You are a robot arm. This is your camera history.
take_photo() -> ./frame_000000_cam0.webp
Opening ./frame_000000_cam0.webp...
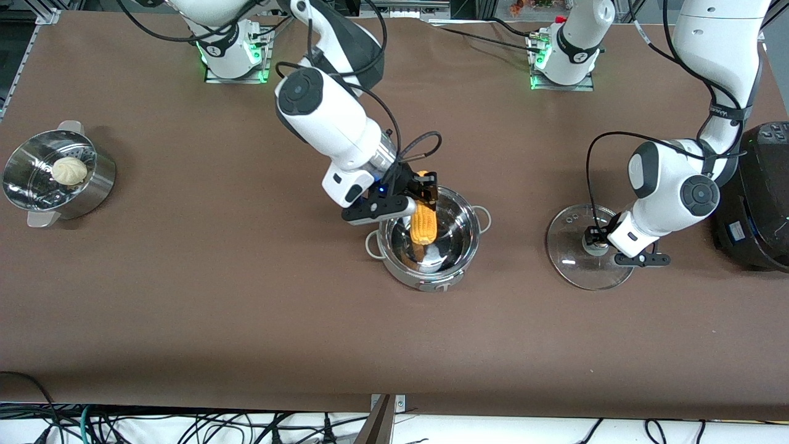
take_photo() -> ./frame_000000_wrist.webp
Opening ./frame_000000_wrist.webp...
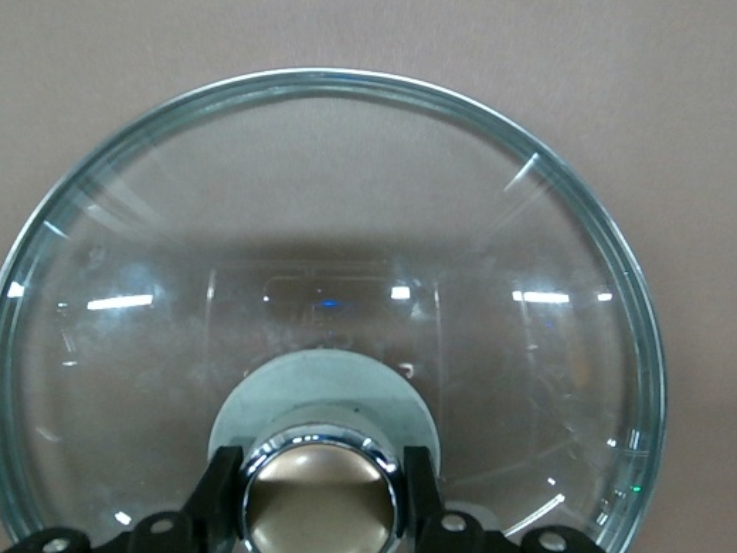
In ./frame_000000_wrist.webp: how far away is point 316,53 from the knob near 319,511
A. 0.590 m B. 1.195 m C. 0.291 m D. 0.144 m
D.

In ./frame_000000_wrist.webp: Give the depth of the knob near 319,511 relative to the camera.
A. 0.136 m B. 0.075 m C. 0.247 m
A.

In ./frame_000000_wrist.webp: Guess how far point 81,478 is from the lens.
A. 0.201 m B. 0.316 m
A.

